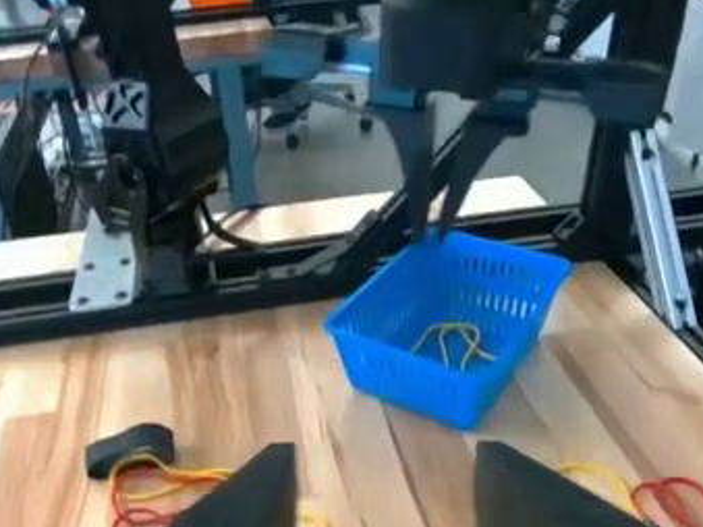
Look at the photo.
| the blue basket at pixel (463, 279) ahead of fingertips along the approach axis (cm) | 41.2 |
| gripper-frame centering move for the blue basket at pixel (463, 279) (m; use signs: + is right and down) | +0.089, +0.064 |
